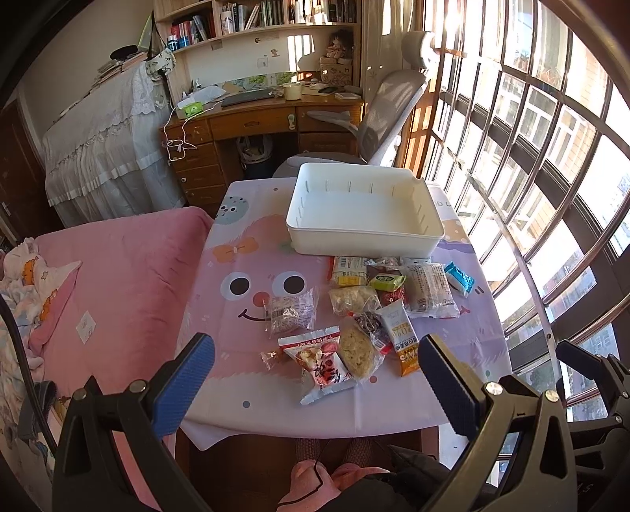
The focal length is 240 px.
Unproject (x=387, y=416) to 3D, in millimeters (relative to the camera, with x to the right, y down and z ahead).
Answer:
(118, 240, 323)

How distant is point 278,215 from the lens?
604 mm

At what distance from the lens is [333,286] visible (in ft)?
1.550

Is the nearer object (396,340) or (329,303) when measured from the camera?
(396,340)

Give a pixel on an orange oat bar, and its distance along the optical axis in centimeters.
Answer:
(401, 338), 37.2 centimeters

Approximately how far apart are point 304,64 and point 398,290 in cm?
164.9

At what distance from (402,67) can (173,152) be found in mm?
1328

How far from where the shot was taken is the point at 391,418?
32.0 cm

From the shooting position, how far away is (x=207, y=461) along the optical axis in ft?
2.400

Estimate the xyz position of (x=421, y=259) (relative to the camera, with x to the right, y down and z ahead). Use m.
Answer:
(0.230, -0.016, 0.480)

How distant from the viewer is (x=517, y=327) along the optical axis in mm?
429

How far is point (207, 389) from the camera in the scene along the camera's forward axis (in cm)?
35.8

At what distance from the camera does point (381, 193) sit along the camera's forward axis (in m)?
0.635

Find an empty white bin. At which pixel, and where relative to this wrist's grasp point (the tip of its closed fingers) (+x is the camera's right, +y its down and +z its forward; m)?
(363, 236), offset (0.095, -0.092, 0.320)

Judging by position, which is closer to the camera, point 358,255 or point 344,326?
point 344,326

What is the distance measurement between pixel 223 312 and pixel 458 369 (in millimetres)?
440

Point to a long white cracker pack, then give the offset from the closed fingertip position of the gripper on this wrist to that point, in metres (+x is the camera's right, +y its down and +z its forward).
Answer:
(427, 290), offset (0.208, 0.007, 0.276)

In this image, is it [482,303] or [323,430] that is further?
[482,303]

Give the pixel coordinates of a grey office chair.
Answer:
(377, 125)

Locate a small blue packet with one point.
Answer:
(458, 277)

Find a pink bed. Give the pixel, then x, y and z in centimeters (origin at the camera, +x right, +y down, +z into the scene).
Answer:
[118,284], at (-68.4, 5.9, 64.5)

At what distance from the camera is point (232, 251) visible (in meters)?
0.538

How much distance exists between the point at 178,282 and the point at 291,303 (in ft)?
1.698
